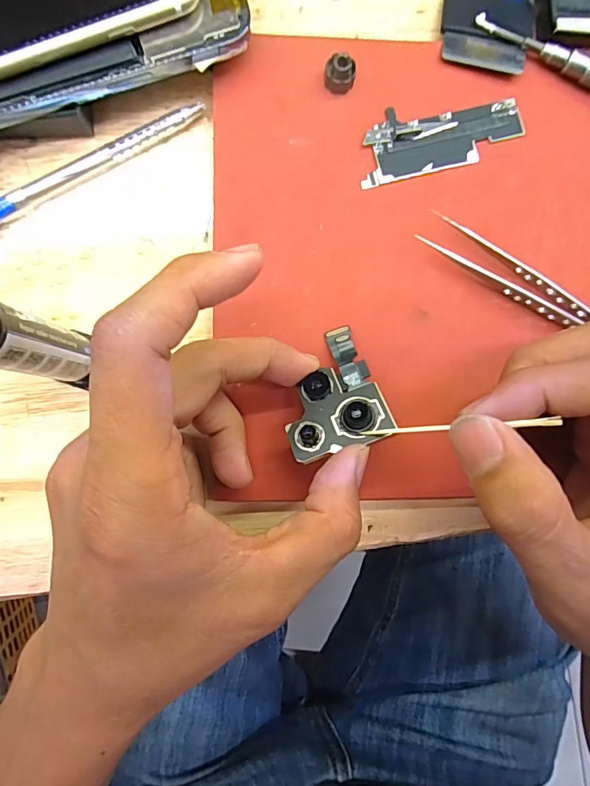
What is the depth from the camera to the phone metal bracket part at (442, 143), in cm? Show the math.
Edge pixels: (362, 146), (518, 108)
True span across the line of sight ~ 6.8 cm
Apparent span = sqrt((518 - 362)**2 + (146 - 108)**2) = 161 px
Focal length ~ 460 px
Depth = focal length * true span / apparent span = 460 * 6.8 / 161 = 19.4 cm
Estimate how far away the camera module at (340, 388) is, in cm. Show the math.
Edge pixels: (327, 332), (377, 440)
True span across the line of sight ~ 4.7 cm
Apparent span = sqrt((377 - 327)**2 + (440 - 332)**2) = 119 px
Depth = focal length * true span / apparent span = 460 * 4.7 / 119 = 18.2 cm
